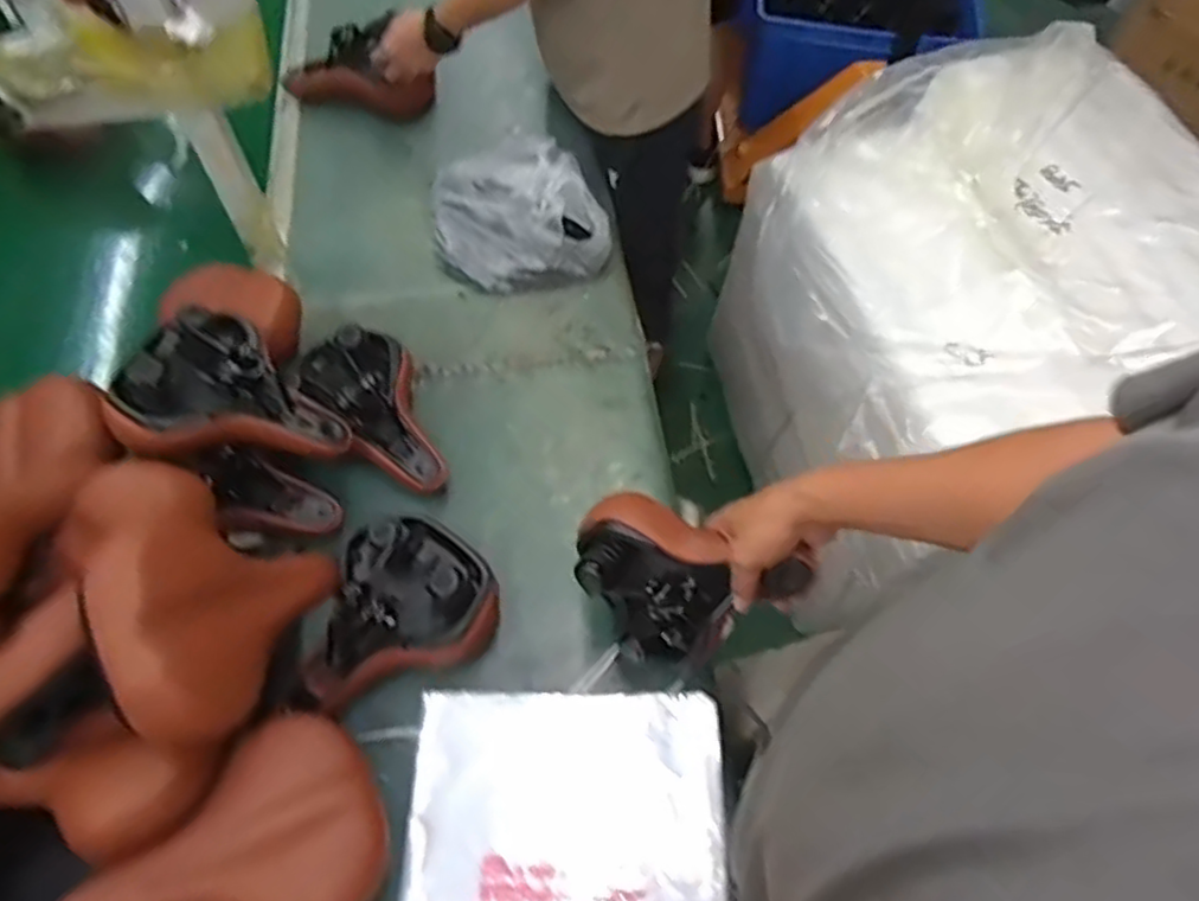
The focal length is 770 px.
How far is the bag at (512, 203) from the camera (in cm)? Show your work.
Endpoints: (433, 214), (609, 215)
Physical size ≈ 26.1 cm
Size in pixels = √((609 − 433)² + (215 − 214)²) = 176 px
Depth = focal length × physical size / size in pixels = 770 × 26.1 / 176 = 114.2 cm
